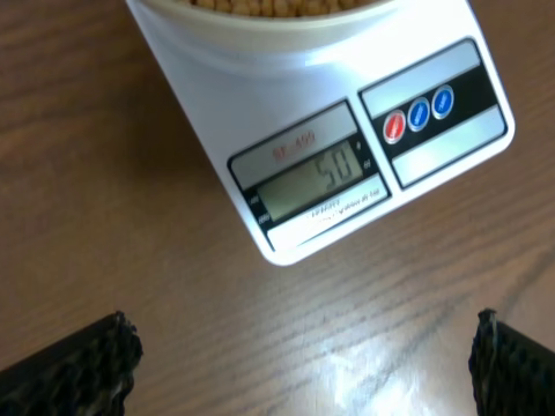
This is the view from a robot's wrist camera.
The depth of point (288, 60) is 0.173 m.
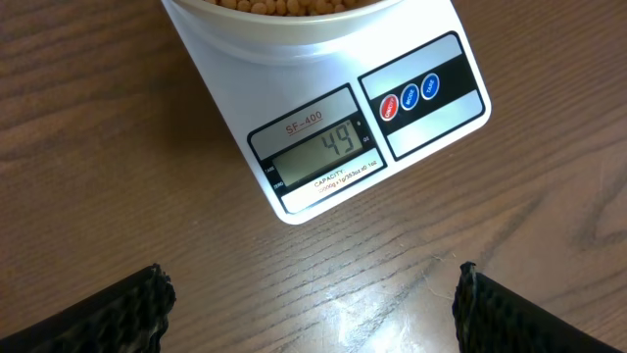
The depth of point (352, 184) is 0.196 m.
